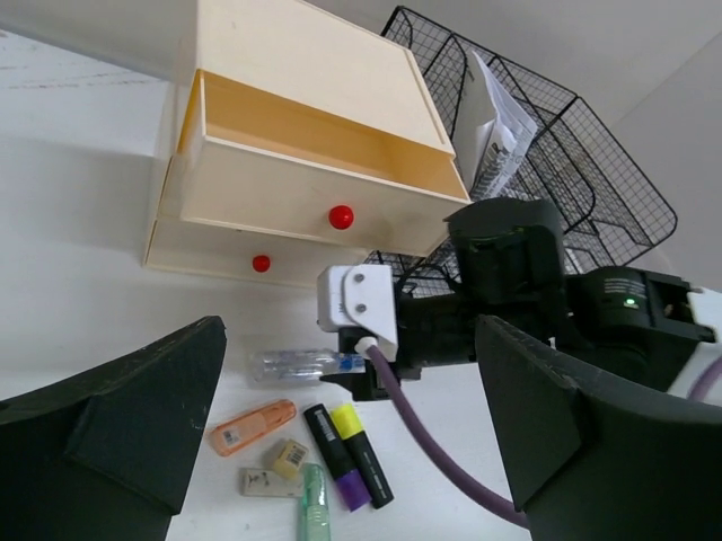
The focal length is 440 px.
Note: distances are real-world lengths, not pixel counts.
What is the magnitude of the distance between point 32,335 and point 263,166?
0.260 meters

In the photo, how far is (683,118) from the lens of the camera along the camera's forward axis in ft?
2.680

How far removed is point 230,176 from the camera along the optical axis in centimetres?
28.4

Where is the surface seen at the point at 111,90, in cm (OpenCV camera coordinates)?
(-32.5, -23.9, 56.1)

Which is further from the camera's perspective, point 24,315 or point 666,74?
point 666,74

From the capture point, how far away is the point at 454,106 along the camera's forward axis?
584 mm

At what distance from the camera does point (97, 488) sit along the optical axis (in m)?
0.079

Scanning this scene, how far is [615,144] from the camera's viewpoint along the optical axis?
36.27 inches

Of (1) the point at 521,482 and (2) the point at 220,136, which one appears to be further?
(2) the point at 220,136

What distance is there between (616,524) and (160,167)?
0.421 m

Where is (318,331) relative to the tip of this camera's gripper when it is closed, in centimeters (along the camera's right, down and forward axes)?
(-4.7, 4.8, 36.8)

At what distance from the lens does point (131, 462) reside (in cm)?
9.1

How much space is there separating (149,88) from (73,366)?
406 millimetres

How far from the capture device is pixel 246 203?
1.014 feet

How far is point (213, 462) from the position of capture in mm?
383

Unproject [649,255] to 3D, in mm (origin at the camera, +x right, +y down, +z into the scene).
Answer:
(551, -42, 845)

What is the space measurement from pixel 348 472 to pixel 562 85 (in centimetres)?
76.7

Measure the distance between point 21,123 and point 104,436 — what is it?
54.2 cm

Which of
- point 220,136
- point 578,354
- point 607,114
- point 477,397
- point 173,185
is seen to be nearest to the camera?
point 578,354

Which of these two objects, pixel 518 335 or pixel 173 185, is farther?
pixel 173 185

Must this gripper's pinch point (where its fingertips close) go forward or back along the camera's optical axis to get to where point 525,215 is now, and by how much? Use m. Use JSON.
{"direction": "forward", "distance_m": 0.130}

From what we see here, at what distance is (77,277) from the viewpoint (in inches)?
16.22

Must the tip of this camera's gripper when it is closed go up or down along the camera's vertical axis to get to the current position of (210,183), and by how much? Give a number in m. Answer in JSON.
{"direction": "up", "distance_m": 0.077}

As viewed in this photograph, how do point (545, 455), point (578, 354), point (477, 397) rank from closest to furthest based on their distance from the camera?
point (545, 455), point (578, 354), point (477, 397)

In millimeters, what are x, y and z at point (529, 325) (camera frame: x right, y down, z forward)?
(111, 33, 296)

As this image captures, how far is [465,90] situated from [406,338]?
0.366 m

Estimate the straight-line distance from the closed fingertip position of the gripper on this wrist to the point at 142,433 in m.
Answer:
0.071
